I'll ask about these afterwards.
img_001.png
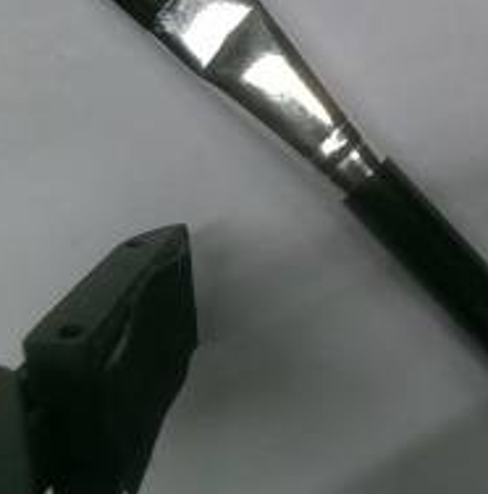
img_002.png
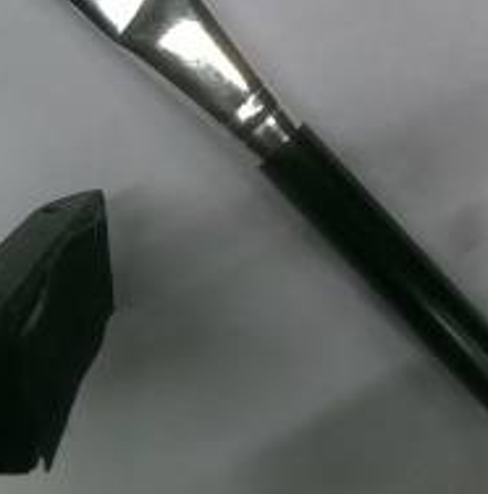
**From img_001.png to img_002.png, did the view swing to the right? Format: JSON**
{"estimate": "yes"}

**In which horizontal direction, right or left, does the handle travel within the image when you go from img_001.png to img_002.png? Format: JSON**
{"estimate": "left"}

